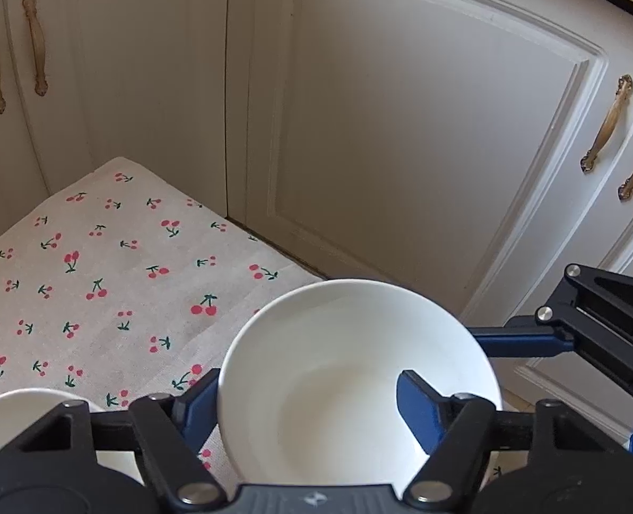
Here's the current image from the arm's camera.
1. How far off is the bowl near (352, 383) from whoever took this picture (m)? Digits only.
0.17
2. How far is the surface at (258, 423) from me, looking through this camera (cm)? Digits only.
14
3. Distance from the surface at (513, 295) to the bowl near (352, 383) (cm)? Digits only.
51
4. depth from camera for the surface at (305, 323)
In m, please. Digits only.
0.16
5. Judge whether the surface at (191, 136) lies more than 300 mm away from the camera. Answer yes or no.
yes
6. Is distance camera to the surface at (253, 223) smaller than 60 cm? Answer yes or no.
no
